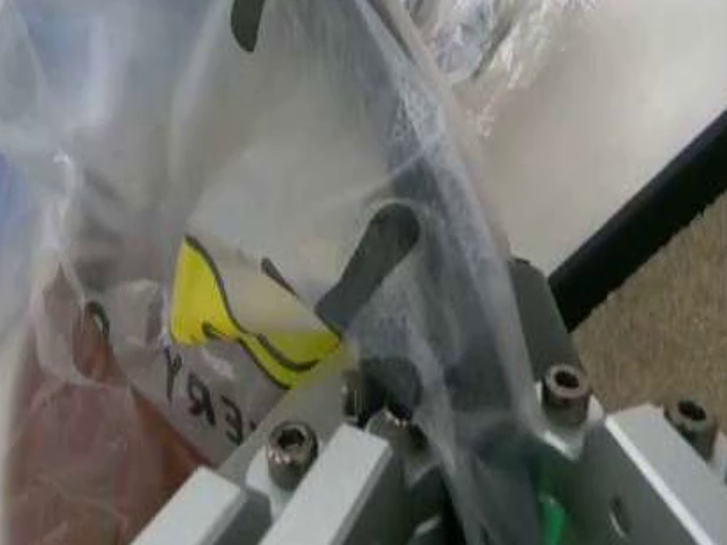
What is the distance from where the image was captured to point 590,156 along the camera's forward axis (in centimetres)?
43.6

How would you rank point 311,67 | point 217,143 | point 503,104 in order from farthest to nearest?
point 503,104 > point 217,143 > point 311,67

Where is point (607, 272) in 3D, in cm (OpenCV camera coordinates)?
(20.8, 0.0, 48.1)

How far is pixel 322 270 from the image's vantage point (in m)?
0.10

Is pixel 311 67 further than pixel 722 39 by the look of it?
No

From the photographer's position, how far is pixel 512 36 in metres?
0.36

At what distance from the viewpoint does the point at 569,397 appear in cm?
9.1

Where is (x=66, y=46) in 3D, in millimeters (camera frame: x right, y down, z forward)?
(-66, -38, 128)

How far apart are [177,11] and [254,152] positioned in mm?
25

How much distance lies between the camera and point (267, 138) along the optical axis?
0.11 m

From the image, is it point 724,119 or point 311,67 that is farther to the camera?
point 724,119

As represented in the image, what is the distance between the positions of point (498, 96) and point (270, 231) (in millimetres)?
292

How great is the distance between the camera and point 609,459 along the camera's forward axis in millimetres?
80

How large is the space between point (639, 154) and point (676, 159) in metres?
0.03

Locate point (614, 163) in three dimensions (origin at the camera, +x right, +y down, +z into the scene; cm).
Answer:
(19.7, -6.4, 44.2)

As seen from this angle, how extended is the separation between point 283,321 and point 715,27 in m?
0.41

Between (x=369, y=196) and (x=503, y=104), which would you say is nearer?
(x=369, y=196)

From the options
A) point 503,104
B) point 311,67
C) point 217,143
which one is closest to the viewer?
point 311,67

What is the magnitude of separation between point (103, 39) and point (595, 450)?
0.11 meters

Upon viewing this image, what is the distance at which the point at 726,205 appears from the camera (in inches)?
17.68

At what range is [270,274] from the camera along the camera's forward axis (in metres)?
0.12

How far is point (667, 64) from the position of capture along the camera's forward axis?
1.342ft

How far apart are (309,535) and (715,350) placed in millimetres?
433
